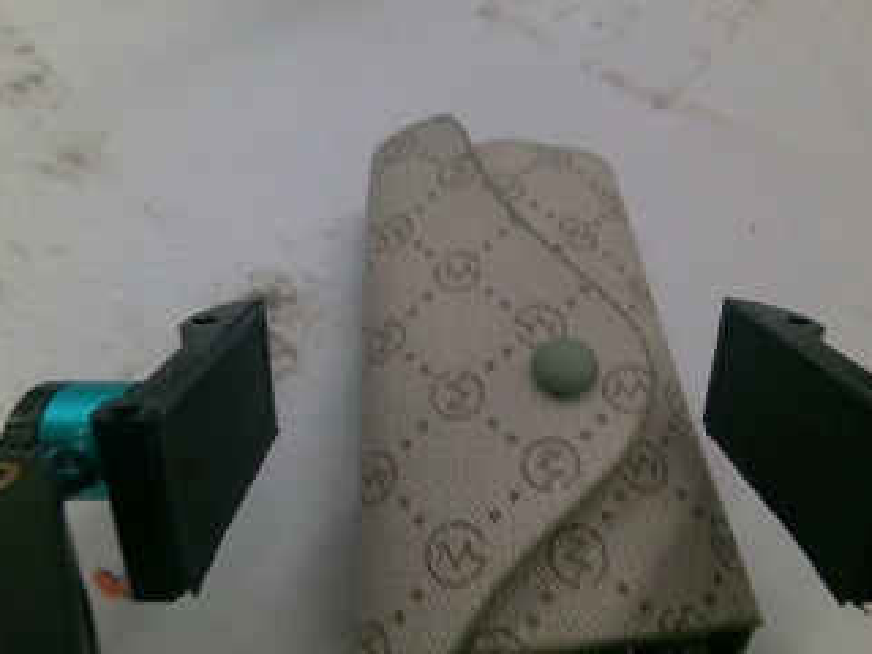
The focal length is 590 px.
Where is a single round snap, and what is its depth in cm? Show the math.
Pixel: (565, 369)
Opposite edges: (532, 367), (598, 367)
Apparent span = 598 - 532 = 66 px
True span ≈ 1.0 cm
Distance = focal length · true span / apparent span = 590 · 1.0 / 66 = 8.9 cm
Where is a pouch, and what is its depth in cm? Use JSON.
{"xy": [527, 434], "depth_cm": 9.0}
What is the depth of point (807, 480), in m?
0.077
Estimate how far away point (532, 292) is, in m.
0.103
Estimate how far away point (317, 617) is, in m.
0.102
